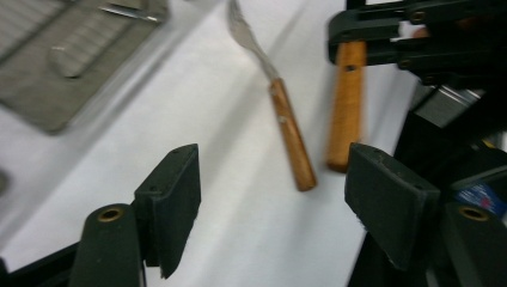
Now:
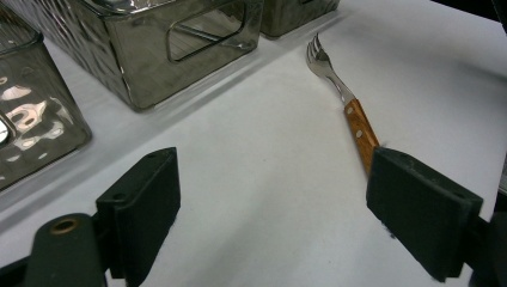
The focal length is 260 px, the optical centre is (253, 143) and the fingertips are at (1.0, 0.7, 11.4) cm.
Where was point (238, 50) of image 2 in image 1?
[148, 24]
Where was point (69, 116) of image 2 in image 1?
out of view
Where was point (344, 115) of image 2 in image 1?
[270, 95]
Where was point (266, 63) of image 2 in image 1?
[183, 38]
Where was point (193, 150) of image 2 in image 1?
[122, 167]
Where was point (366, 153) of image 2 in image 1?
[289, 139]
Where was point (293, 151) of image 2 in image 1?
[222, 147]
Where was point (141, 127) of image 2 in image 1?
[61, 152]
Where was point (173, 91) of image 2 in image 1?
[85, 98]
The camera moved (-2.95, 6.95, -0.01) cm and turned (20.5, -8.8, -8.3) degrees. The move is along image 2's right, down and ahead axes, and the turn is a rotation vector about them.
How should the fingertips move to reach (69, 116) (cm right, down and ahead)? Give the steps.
In image 1: out of view, so can't triangulate
Depth ~ 15.8 cm
Right of the camera = (x - centre x) * depth / focal length = (69 - 253) * 15.8 / 260 = -11.2 cm
Down from the camera = (y - centre y) * depth / focal length = (116 - 143) * 15.8 / 260 = -1.6 cm
From the fingertips = (right, down, depth) - fingertips = (-11.2, -1.6, 15.8) - (1.0, 0.7, 11.4) = (-12.2, -2.3, 4.4) cm
If I closed now, would that point be between the fingertips? no
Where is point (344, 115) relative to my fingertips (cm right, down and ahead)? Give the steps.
In image 1: (270, 95)
Lens distortion: small
With the camera's turn undone = (270, 95) rotated by (-20.5, 8.8, 8.3) degrees = (311, 195)
Shift in y = 195 - 115 = 80 px
Pixels from centre = 195 - 143 = 52 px
Depth = (focal length * move down - pixels from centre * move ahead) / shift = (260 * 6.95 - 52 * (-0.01)) / 80 = (1807 - (-0.52)) / 80 = 1807.52 / 80 = 22.6 cm
Right of the camera = (x - centre x) * depth / focal length = (344 - 253) * 22.6 / 260 = 7.9 cm
Down from the camera = (y - centre y) * depth / focal length = (115 - 143) * 22.6 / 260 = -2.4 cm
From the fingertips = (right, down, depth) - fingertips = (7.9, -2.4, 22.6) - (1.0, 0.7, 11.4) = (6.9, -3.1, 11.2) cm
If I closed now, would that point be between the fingertips? no
